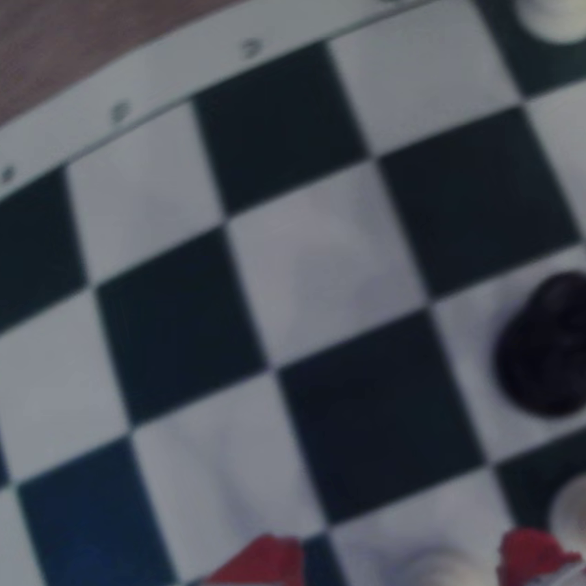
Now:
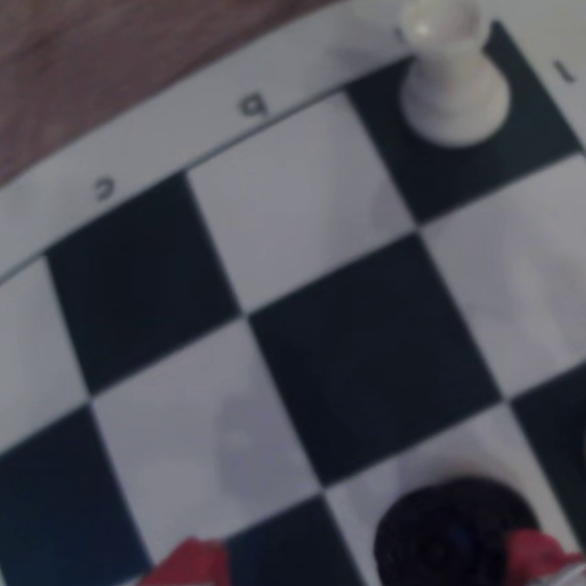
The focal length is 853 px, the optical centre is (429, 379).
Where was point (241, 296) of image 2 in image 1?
[371, 142]
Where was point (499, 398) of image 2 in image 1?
[583, 239]
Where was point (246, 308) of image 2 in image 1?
[375, 152]
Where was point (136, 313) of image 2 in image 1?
[277, 150]
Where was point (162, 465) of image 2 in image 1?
[293, 275]
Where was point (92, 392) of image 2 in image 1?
[232, 214]
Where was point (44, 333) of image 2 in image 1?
[187, 164]
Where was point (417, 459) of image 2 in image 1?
[515, 281]
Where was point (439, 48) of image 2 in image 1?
out of view
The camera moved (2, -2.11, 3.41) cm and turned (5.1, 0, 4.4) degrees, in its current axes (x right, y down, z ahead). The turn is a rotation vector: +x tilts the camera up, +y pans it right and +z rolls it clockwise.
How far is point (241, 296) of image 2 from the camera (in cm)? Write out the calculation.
Match in image 1: (371, 142)
Lens distortion: too large to triangulate
Depth ≈ 16.2 cm
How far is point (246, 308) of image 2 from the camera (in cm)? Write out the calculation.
Match in image 1: (375, 152)
Lens distortion: too large to triangulate
Depth ≈ 16.2 cm
